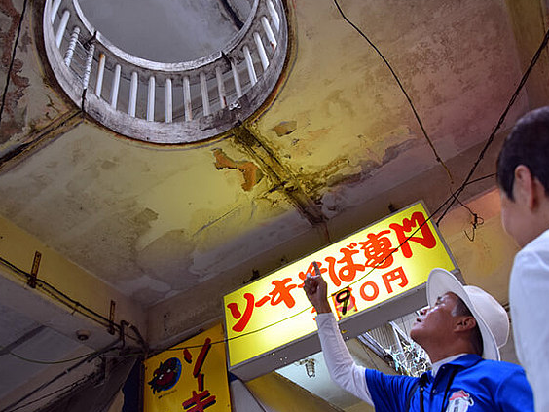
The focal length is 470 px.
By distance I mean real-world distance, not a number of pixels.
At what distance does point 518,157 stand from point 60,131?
3.84m

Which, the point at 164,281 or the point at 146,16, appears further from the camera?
the point at 146,16

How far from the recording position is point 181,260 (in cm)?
533

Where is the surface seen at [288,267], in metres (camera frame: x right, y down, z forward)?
(0.13, 0.58, 4.48)

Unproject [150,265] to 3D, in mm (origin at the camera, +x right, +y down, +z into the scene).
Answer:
(-1406, 672, 5330)

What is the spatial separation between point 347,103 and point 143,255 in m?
2.75

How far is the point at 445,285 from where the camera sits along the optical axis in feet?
8.10

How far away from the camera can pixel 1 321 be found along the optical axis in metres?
5.91

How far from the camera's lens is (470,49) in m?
4.04

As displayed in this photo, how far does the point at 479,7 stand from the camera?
3.80 metres

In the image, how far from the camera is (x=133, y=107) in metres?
4.81

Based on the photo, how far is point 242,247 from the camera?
5322 mm

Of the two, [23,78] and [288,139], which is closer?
[23,78]

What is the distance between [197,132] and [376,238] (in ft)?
6.32

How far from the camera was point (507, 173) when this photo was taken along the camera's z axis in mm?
1211

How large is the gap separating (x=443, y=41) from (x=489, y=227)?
3.32 metres

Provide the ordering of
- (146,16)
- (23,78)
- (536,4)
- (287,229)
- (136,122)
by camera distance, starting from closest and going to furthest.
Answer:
(536,4), (23,78), (136,122), (287,229), (146,16)

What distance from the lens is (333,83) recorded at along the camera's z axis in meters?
4.15

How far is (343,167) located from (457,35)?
5.13ft

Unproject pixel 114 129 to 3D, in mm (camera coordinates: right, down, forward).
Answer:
(-1429, -687, 4187)

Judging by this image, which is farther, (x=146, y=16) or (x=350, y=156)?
(x=146, y=16)

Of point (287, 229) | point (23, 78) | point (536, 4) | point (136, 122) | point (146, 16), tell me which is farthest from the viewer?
point (146, 16)

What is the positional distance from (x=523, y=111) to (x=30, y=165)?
4607mm
